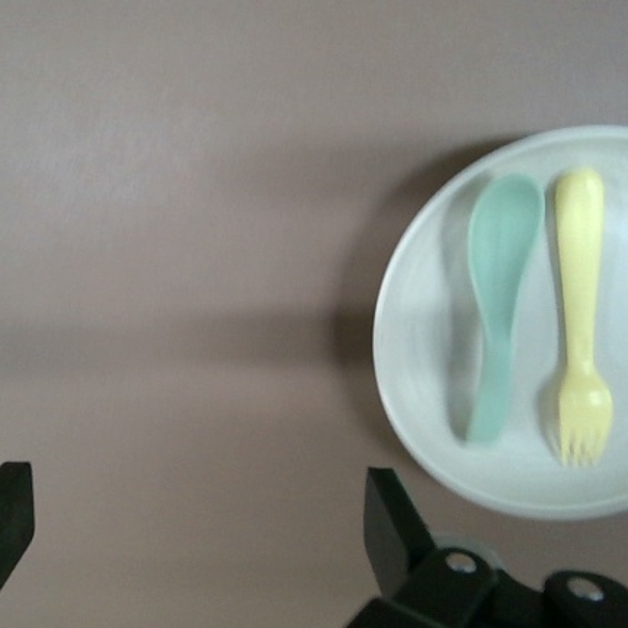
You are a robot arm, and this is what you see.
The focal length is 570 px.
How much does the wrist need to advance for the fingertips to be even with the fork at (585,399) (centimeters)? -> 13.5 centimeters or so.
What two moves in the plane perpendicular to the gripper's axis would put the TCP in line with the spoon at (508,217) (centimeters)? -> The in-plane displacement from the gripper axis to the spoon at (508,217) amounts to 14.6 centimeters to the right and 8.6 centimeters up.
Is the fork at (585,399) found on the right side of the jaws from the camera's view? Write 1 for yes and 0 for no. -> 1
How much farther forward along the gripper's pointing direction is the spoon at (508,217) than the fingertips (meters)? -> 0.123 meters along the approach axis.
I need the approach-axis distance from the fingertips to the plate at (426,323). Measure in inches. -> 5.6 inches more.
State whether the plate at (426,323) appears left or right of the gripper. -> Pretty sure it's right.
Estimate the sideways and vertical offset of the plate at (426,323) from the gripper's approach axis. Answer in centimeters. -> To line the gripper up with the plate at (426,323) in its own frame, it should move 11.3 centimeters to the right and 2.9 centimeters up.
